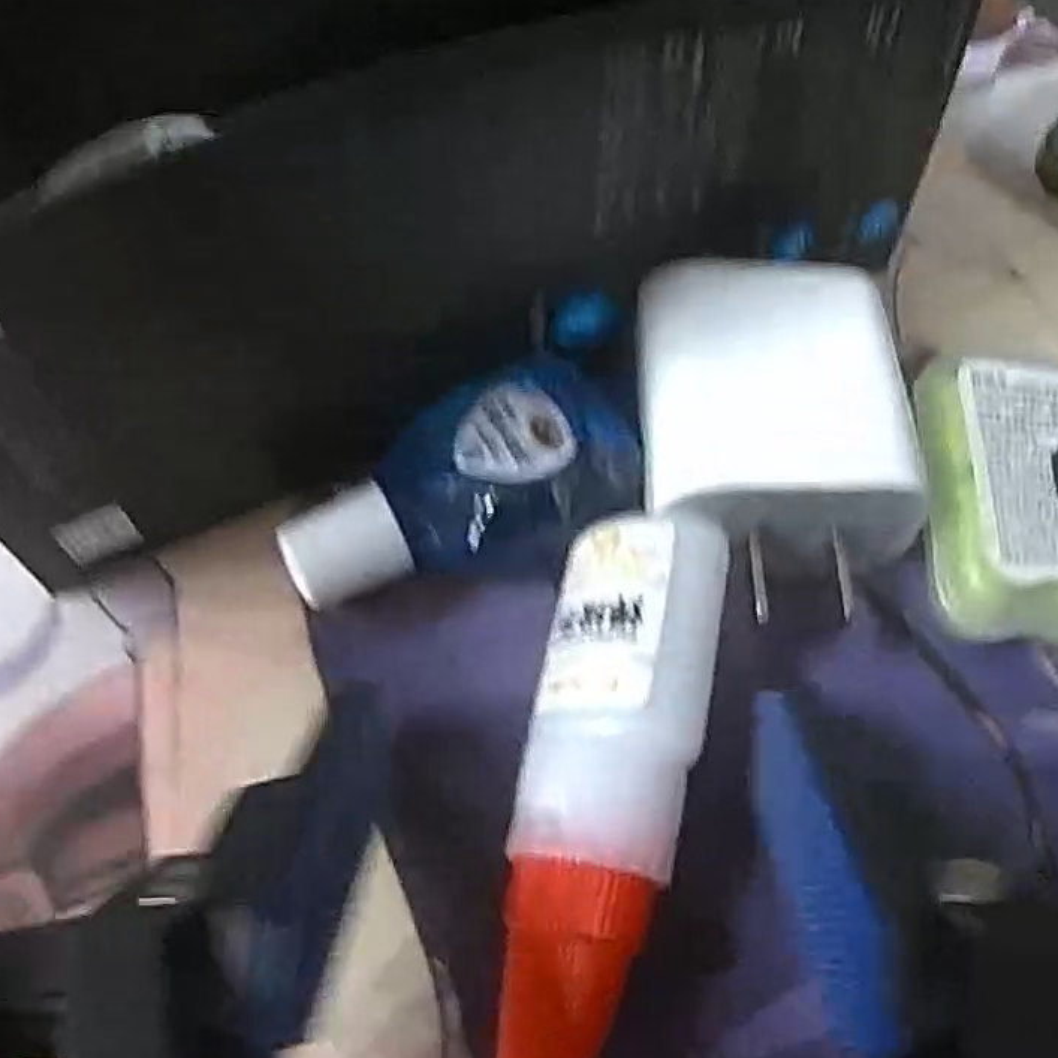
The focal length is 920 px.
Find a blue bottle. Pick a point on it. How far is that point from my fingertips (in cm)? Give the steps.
Where the fingertips would meet: at (574, 706), depth ≈ 13.1 cm
Blue bottle: at (494, 479), depth ≈ 13.4 cm
Forward = object depth - fingertip depth = 13.4 - 13.1 = 0.3 cm
Right of the fingertips ≈ -1.2 cm
Down from the fingertips ≈ -3.3 cm
Total distance = √(forward² + right² + down²) = √(0.3² + (-1.2)² + (-3.3)²) = 3.5 cm
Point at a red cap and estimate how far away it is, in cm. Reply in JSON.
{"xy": [578, 919], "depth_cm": 10.1}
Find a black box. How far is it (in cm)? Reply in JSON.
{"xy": [494, 54], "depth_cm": 10.1}
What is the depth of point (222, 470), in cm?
13.5
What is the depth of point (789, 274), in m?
0.15
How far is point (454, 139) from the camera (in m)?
0.11
